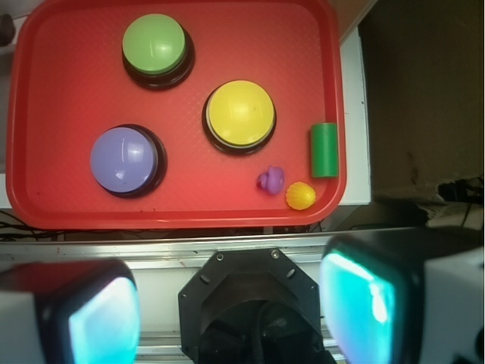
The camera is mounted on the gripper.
- Now find how far the green cylinder near (323, 149) is from the metal rail near (190, 246). (in inches) Roughly is fine. Use a full sentence.
- The direct distance between the metal rail and the green cylinder works out to 7 inches.
- Judging from the image, how far is the yellow-topped button near (240, 115) from the red tray near (69, 91) in inches? Roughly is fine. Use a full sentence.
- The estimated distance from the red tray to the yellow-topped button near (240, 115) is 9 inches.
- Any idea how wide the green cylinder is in inches? Roughly is fine. Use a full sentence.
- Side to side, the width of the green cylinder is about 1 inch.
